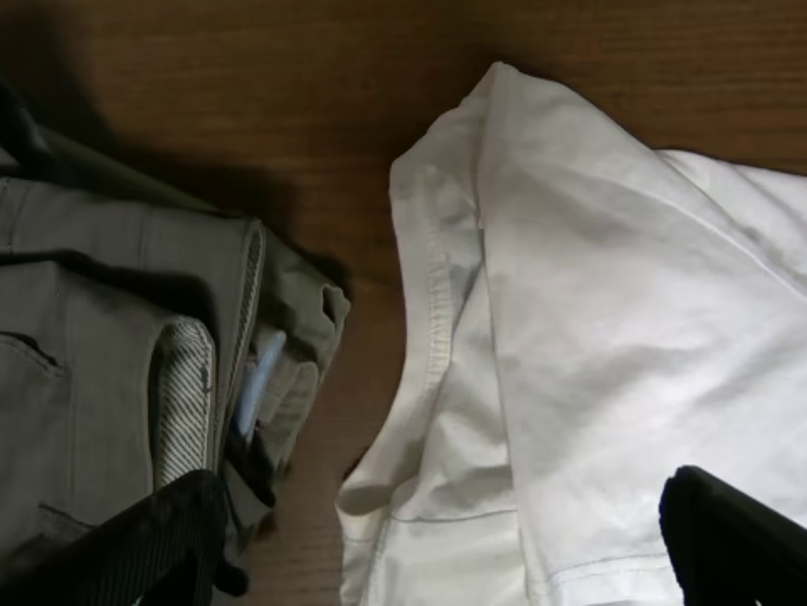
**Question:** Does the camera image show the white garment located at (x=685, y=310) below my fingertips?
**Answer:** No.

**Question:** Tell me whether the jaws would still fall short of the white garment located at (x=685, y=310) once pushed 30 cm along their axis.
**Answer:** No

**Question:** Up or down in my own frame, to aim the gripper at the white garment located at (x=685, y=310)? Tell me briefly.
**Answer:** Move down.

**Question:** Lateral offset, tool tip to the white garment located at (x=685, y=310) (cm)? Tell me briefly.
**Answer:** For the white garment located at (x=685, y=310): 11.1 cm right.

